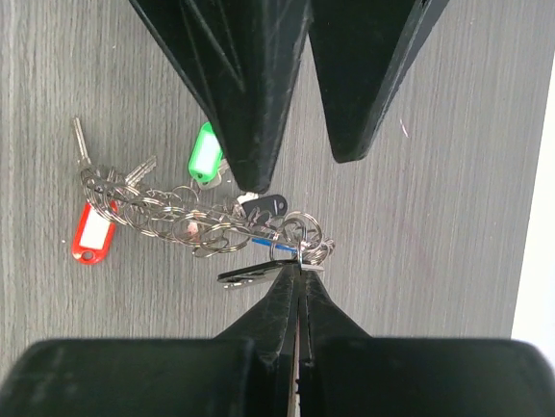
Tell me the distance from the camera to the key @ (134, 177).
1) 263 mm
2) 462 mm
3) 149 mm
-> 1
Can you estimate how long the red tag @ (95, 230) is?
1) 65 mm
2) 33 mm
-> 2
Estimate how far from the lens the red tag @ (95, 230) is.
1) 364 mm
2) 748 mm
3) 522 mm
4) 254 mm
-> 4
Can you tell how far the green tag @ (206, 155) is from the camera?
1) 452 mm
2) 286 mm
-> 2
Let me check the distance from the red tag @ (95, 230) to the green tag @ (206, 155).
1) 94 mm
2) 162 mm
3) 281 mm
4) 488 mm
-> 1
